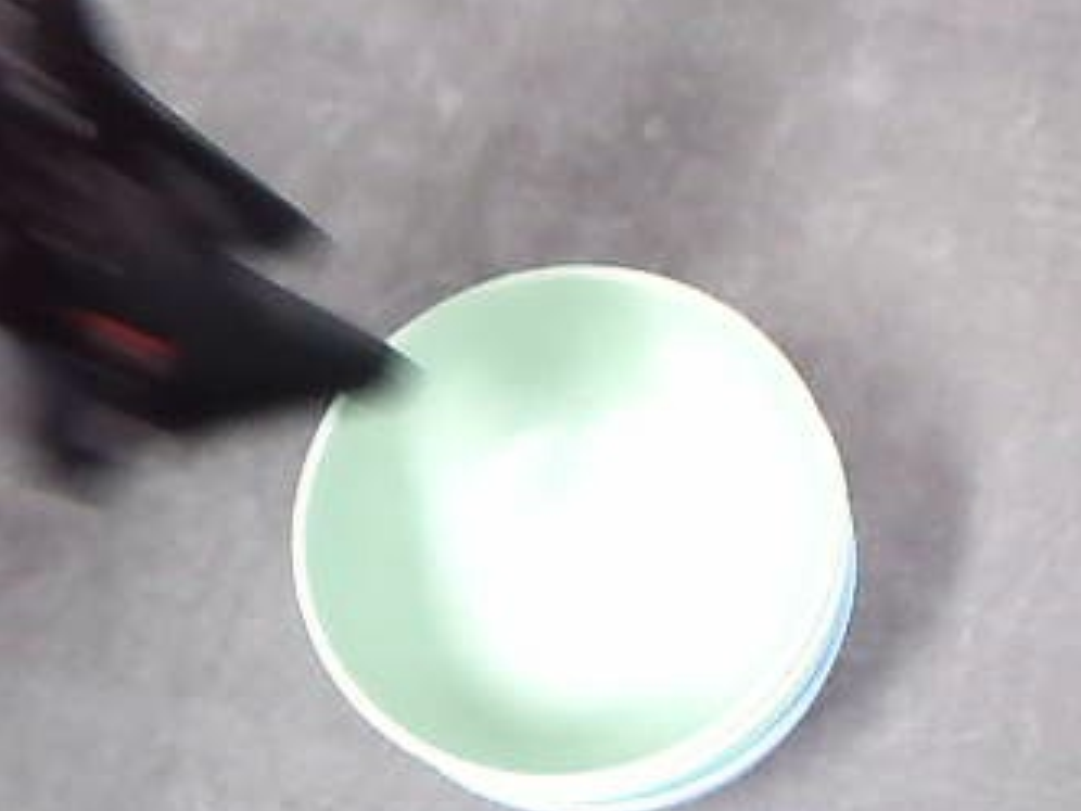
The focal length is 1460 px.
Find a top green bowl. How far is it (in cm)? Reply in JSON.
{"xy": [574, 539], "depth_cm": 42.4}
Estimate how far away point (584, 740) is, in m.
0.39
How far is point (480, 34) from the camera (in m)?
0.52
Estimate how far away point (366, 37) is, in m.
0.53
